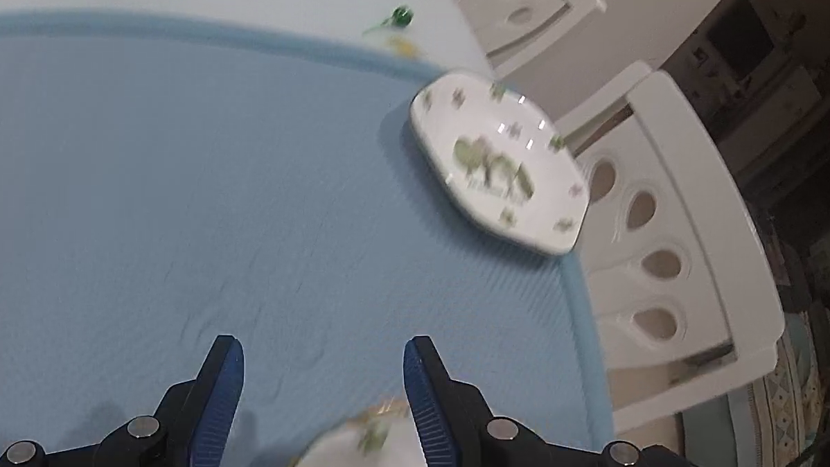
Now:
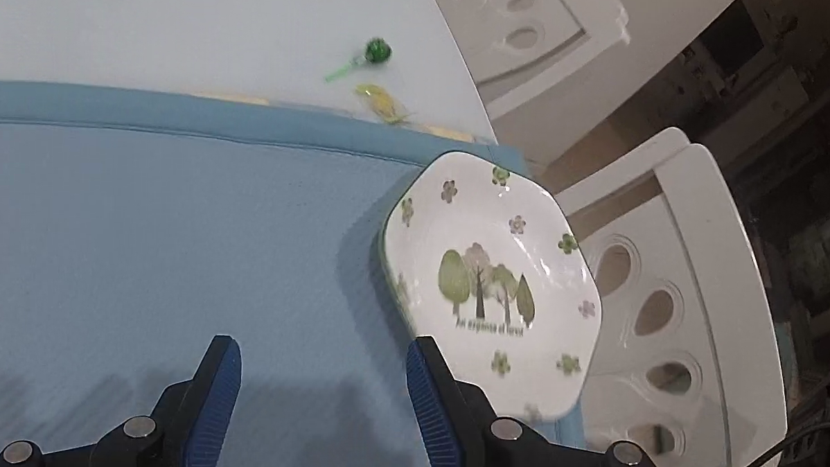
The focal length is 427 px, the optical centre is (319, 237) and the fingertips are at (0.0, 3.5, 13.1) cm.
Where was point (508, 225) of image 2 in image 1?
[508, 129]
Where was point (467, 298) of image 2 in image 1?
[477, 170]
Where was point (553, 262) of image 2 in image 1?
[546, 156]
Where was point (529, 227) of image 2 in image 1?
[525, 131]
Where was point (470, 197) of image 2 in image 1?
[474, 105]
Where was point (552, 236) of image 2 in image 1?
[544, 138]
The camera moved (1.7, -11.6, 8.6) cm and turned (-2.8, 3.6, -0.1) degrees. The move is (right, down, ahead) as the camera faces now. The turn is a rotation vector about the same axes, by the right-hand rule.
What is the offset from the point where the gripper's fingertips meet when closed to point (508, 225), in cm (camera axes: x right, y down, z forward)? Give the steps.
Match in image 1: (508, 129)
Lens distortion: too large to triangulate
Depth: about 30.6 cm
Right of the camera: about 14.5 cm
Down from the camera: about -0.9 cm
Offset = (right, down, depth) - fingertips = (14.5, -0.9, 30.6) - (0.0, 3.5, 13.1) = (14.5, -4.4, 17.5) cm
Is that point where the fingertips would close? no
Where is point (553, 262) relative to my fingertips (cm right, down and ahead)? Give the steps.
Match in image 1: (546, 156)
Lens distortion: too large to triangulate
Depth: about 29.7 cm
Right of the camera: about 18.3 cm
Down from the camera: about 1.9 cm
Offset = (right, down, depth) - fingertips = (18.3, 1.9, 29.7) - (0.0, 3.5, 13.1) = (18.3, -1.6, 16.6) cm
Is that point where the fingertips would close? no
